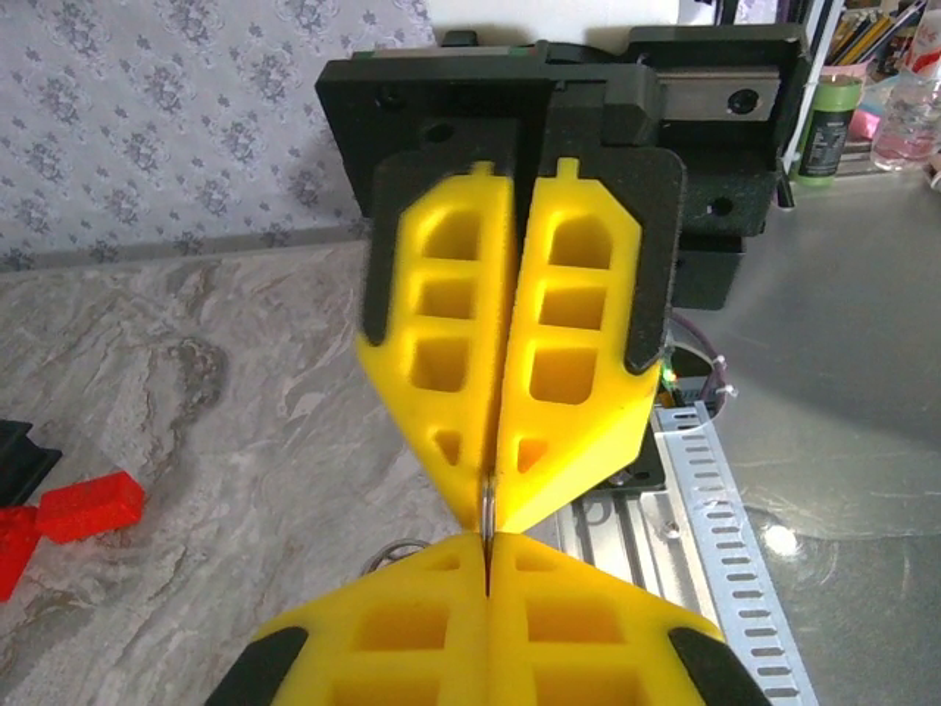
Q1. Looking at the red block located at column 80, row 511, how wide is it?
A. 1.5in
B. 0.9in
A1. A

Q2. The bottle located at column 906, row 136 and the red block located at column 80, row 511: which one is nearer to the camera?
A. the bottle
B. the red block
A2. B

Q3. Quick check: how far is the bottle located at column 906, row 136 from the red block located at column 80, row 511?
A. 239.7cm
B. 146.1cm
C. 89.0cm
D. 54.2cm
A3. C

